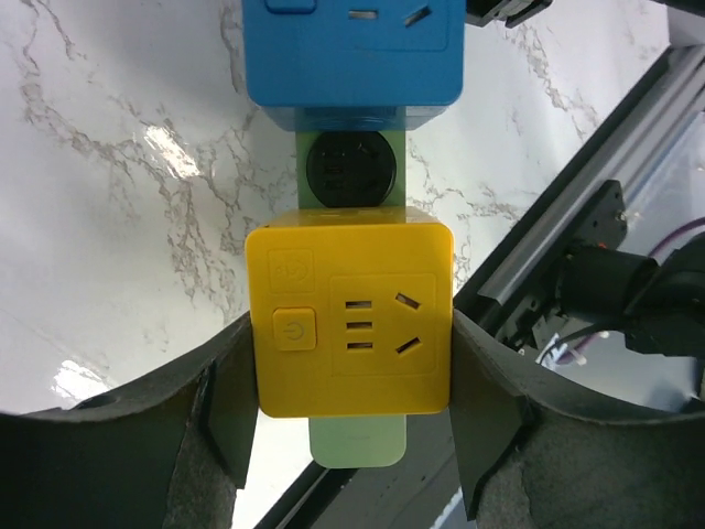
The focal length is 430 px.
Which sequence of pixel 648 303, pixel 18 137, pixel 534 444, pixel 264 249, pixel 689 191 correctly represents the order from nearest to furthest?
pixel 534 444, pixel 264 249, pixel 18 137, pixel 648 303, pixel 689 191

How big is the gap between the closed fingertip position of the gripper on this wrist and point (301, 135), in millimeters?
79

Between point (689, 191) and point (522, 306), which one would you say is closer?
point (522, 306)

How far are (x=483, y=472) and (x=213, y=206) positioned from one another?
0.503 ft

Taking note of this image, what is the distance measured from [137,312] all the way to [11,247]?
2.00 inches

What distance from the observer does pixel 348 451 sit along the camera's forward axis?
7.51 inches

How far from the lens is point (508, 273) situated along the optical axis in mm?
346

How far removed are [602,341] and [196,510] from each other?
0.476 meters

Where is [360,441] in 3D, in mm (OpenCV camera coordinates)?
(1, 77, 190)

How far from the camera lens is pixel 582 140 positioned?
357mm

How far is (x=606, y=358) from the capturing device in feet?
1.556

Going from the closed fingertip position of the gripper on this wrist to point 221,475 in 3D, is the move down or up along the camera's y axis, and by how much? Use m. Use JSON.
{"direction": "down", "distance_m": 0.029}

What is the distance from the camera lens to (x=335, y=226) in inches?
4.57

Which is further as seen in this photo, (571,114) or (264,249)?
(571,114)

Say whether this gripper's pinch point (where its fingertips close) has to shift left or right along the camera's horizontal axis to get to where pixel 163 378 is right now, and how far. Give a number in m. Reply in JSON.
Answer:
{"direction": "left", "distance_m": 0.038}

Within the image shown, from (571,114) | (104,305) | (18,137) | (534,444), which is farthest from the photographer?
(571,114)

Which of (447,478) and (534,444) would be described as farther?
(447,478)

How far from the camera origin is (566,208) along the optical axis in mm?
369

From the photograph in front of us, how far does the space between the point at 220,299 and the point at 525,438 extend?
16.3 centimetres

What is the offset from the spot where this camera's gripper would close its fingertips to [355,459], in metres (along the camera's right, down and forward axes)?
(0.000, 0.067, 0.042)

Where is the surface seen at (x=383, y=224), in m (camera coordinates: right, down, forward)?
(0.007, -0.011, 0.118)

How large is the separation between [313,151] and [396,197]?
1.56 inches

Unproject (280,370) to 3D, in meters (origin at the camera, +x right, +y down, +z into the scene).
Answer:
(-0.022, 0.030, 0.124)

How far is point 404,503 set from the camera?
320 mm

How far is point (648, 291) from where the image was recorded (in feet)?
0.969

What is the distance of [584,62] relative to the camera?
0.335 m

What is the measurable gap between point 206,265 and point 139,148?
5.7cm
